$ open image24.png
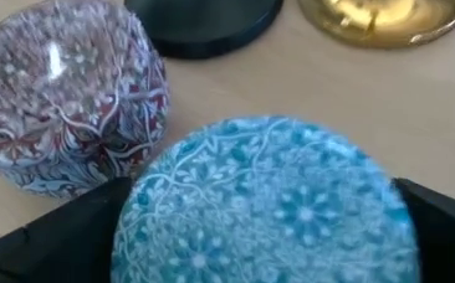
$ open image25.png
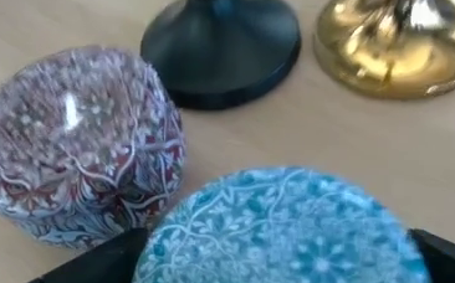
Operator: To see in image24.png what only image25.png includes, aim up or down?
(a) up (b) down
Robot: (a) up
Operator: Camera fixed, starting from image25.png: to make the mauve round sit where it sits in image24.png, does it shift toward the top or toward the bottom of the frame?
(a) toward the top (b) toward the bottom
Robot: (a) toward the top
